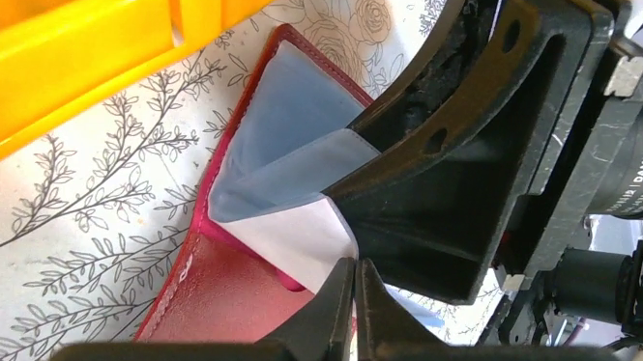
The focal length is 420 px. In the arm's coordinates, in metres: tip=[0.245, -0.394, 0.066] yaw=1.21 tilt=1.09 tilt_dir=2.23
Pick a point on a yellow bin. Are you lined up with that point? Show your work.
Yellow bin: pixel (59, 38)
Going straight down, the gripper lands at: (269, 251)
Error right in the image ≈ -0.086 m
Error up in the image ≈ 0.060 m
Image right, in the arm's axes = (cos(yaw), sin(yaw)) = (cos(1.21), sin(1.21)) = (0.353, 0.936)
Image up, in the arm's axes = (-sin(yaw), cos(yaw)) = (-0.936, 0.353)
Move = error right × image right + error up × image up = -0.086 × (0.353, 0.936) + 0.060 × (-0.936, 0.353) = (-0.087, -0.059) m
Goal = tip + move = (0.245, -0.394) + (-0.087, -0.059) = (0.158, -0.453) m
Distance to move = √((-0.087)² + (-0.059)²) = 0.105 m
Lined up (within 0.02 m)? 0.105 ≥ 0.02, so no
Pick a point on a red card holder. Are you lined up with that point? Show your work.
Red card holder: pixel (227, 299)
Going straight down, the gripper lands at: (269, 251)
Error right in the image ≈ -0.023 m
Error up in the image ≈ -0.017 m
Image right, in the arm's axes = (cos(yaw), sin(yaw)) = (cos(1.21), sin(1.21)) = (0.353, 0.936)
Image up, in the arm's axes = (-sin(yaw), cos(yaw)) = (-0.936, 0.353)
Move = error right × image right + error up × image up = -0.023 × (0.353, 0.936) + (-0.017) × (-0.936, 0.353) = (0.008, -0.028) m
Goal = tip + move = (0.245, -0.394) + (0.008, -0.028) = (0.253, -0.422) m
Distance to move = √(0.008² + (-0.028)²) = 0.029 m
Lined up (within 0.02 m)? 0.029 ≥ 0.02, so no
